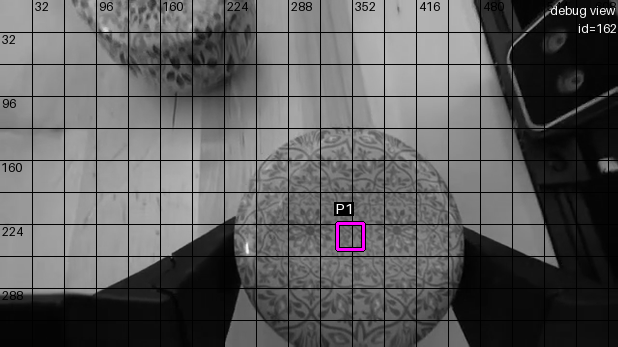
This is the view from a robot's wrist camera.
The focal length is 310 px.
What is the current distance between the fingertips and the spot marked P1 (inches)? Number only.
1.2
